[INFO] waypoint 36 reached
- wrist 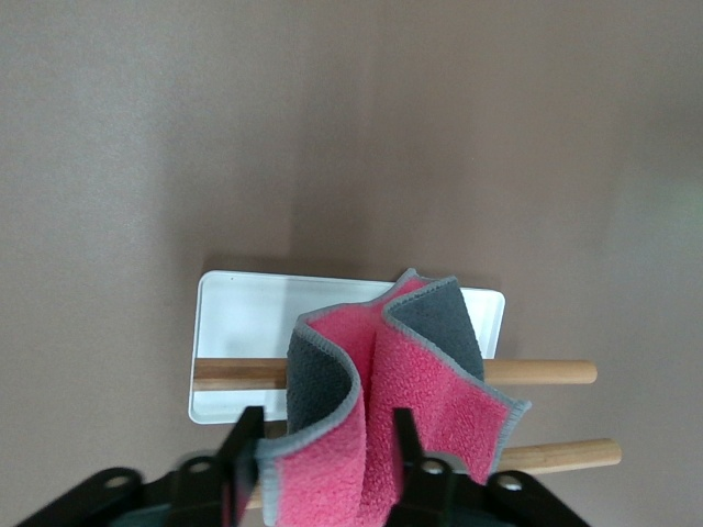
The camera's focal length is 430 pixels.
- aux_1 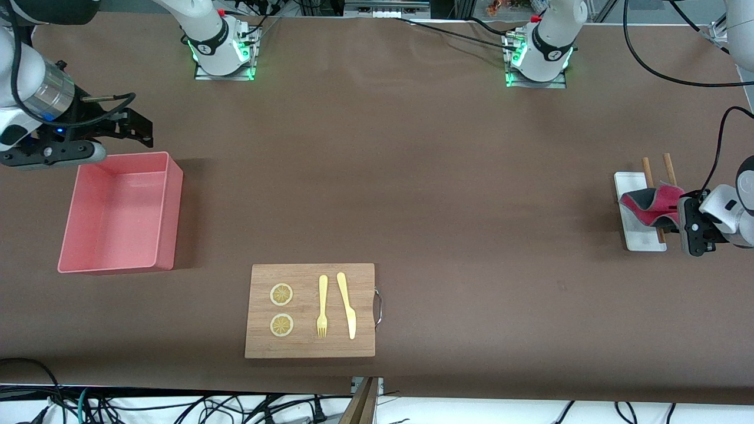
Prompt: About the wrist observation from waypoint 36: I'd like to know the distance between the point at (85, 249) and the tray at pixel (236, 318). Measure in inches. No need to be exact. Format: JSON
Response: {"value_in": 4}

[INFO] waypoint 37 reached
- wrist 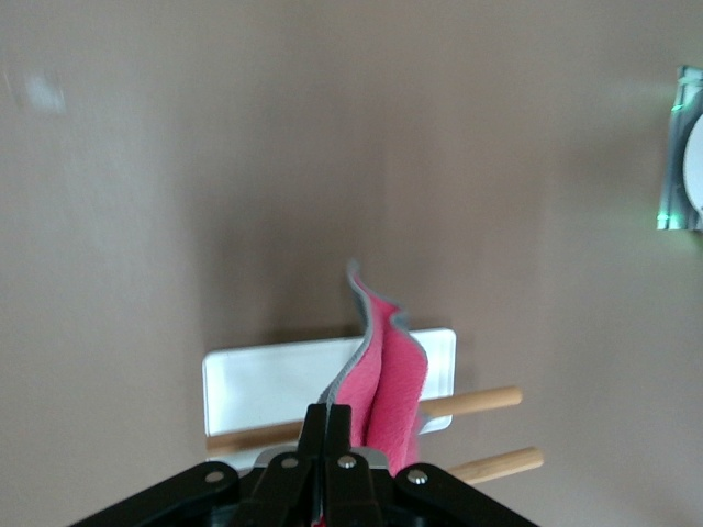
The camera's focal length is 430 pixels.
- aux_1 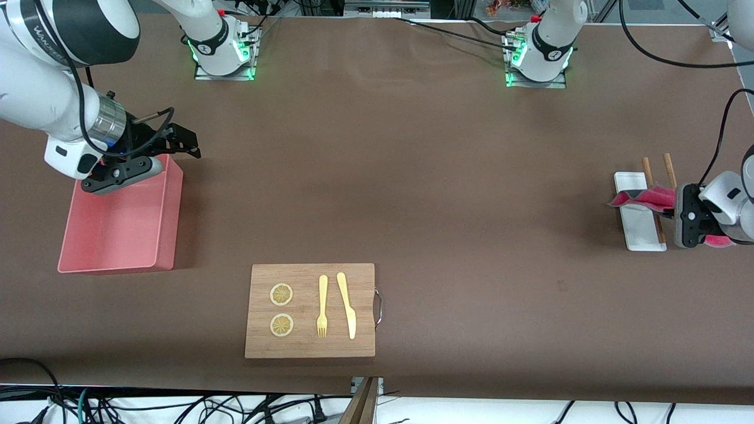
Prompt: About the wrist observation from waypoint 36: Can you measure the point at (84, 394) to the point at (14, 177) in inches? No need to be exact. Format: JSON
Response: {"value_in": 5}

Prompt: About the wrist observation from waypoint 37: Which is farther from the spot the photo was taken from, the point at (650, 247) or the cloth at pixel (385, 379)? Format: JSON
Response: {"value": "point at (650, 247)"}

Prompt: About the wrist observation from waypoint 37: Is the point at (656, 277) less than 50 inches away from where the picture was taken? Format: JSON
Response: {"value": true}

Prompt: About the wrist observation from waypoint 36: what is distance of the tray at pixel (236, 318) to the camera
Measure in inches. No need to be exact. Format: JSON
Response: {"value_in": 11}

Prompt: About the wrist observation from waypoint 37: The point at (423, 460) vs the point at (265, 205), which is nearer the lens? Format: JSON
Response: {"value": "point at (265, 205)"}

